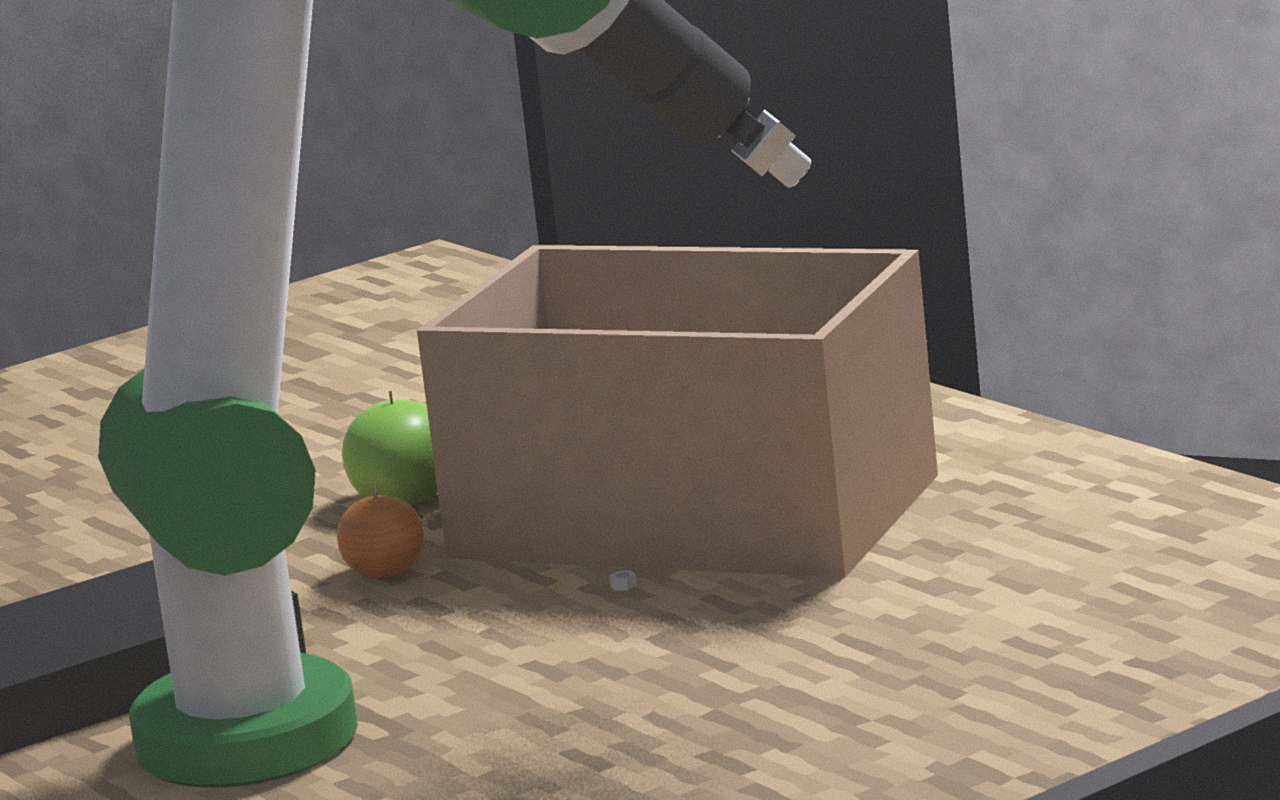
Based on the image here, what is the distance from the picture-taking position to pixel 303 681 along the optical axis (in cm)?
242.3

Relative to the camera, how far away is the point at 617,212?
12.663 feet

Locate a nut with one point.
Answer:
(623, 580)

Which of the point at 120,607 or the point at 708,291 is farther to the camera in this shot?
the point at 708,291

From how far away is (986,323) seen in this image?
5.143 m

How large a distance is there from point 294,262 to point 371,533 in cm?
297.1

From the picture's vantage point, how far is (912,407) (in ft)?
8.920

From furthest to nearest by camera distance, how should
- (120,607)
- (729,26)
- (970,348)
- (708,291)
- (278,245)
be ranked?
1. (970,348)
2. (729,26)
3. (708,291)
4. (120,607)
5. (278,245)

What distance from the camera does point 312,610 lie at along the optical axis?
265.1 cm

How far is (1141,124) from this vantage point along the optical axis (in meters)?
4.951

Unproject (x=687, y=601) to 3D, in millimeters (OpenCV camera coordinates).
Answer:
(32, 136, 2591)

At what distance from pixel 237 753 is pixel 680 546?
40.8 cm

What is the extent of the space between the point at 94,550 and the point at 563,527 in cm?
37.4

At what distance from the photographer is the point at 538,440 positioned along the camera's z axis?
2658 mm

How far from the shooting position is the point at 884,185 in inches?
159.91

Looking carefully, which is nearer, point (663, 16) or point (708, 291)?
point (663, 16)

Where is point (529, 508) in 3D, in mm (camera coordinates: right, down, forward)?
(-77, 76, 2679)

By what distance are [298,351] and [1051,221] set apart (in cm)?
200.8
